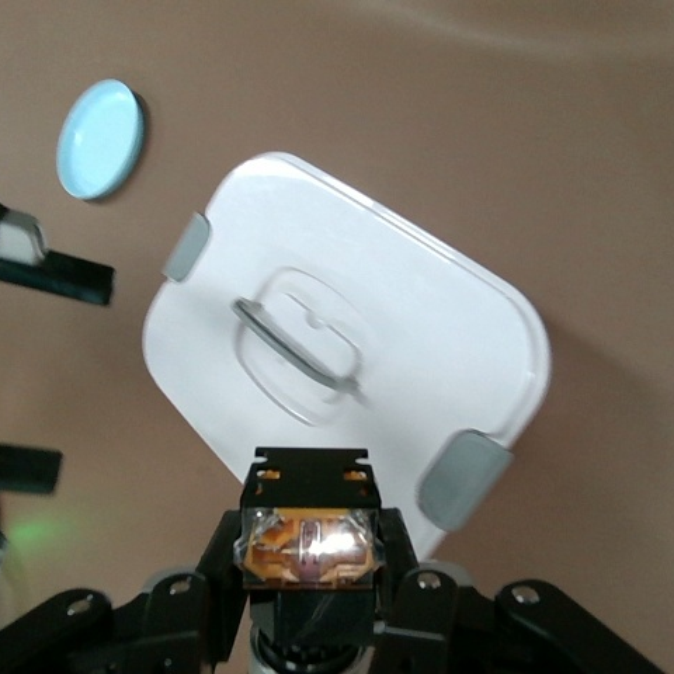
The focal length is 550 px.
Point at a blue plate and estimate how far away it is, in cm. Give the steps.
Location: (100, 141)
Edges: (82, 199), (120, 83)
Apparent span = sqrt((120 - 82)^2 + (199 - 83)^2) = 122 px
Actual span ≈ 18.5 cm
Distance from the camera = focal length * actual span / apparent span = 550 * 18.5 / 122 = 83.4 cm
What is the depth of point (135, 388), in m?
0.73
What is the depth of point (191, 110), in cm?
75.6
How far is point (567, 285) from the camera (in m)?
0.48
